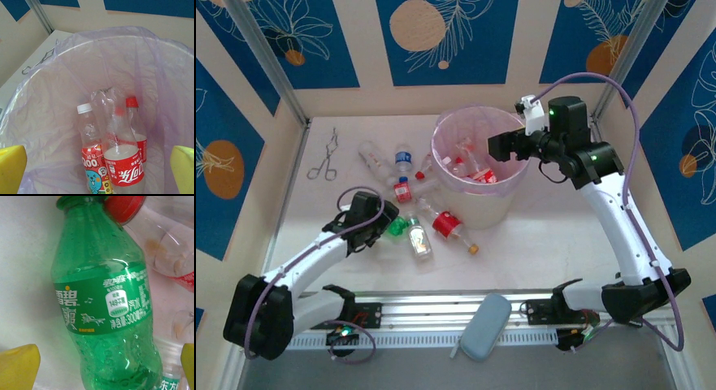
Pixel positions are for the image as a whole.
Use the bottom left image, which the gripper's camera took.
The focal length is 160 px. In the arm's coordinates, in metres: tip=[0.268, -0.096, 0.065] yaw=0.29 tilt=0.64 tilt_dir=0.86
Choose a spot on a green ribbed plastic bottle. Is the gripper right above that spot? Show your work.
Green ribbed plastic bottle: at (103, 313)
Going straight down, the gripper lands at: (109, 351)
Gap right in the picture: about -0.006 m
Gap up in the picture: about 0.025 m
Picture right, in the arm's axes = (cos(yaw), sin(yaw)) = (cos(0.29), sin(0.29)) = (0.958, 0.286)
Picture up, in the arm's axes = (-sin(yaw), cos(yaw)) = (-0.286, 0.958)
Move = gap right * picture right + gap up * picture up = -0.006 * (0.958, 0.286) + 0.025 * (-0.286, 0.958) = (-0.013, 0.022) m
Goal = tip + move = (0.268, -0.096) + (-0.013, 0.022) = (0.255, -0.074) m
Length of the move = sqrt((-0.013)^2 + 0.022^2) = 0.026 m
Lined up (within 0.02 m)? 0.026 >= 0.02, so no
